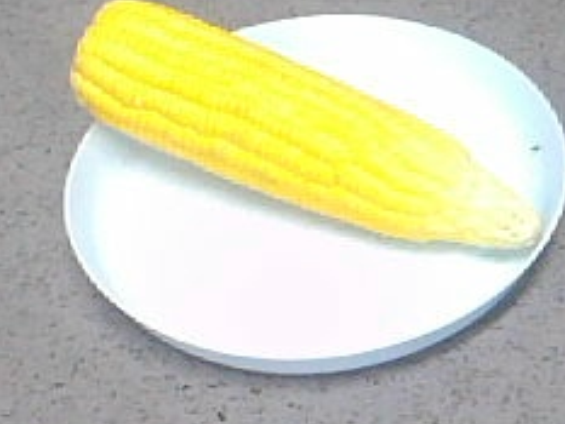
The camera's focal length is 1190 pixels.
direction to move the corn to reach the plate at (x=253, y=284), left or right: right
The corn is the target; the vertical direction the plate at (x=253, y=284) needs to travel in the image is up.
